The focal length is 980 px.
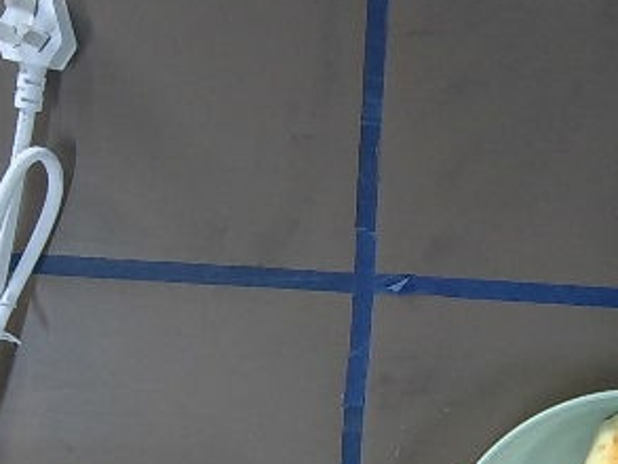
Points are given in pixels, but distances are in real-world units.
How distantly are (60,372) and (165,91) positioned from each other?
5.78 inches

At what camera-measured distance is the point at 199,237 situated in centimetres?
48.1

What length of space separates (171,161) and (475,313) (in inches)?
6.44

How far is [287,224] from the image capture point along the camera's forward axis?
0.48 m

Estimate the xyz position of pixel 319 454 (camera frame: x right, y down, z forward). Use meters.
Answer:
(0.005, 0.112, 0.489)

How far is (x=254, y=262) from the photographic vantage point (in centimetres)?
48.1

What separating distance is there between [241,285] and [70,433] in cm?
11.5

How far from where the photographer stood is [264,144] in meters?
0.48

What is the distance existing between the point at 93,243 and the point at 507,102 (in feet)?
0.69

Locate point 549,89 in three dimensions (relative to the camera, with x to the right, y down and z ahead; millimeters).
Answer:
(114, -67, 465)

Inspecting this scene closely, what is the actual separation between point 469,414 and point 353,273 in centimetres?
9.2

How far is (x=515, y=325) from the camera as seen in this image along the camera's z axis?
1.563ft

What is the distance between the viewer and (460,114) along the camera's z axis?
0.47 meters

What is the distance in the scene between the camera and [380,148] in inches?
18.60

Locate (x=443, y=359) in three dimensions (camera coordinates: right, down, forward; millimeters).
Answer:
(67, 63, 480)

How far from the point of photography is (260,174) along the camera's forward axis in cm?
47.7

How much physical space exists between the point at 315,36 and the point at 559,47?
0.12 metres

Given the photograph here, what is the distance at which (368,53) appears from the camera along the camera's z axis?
469mm
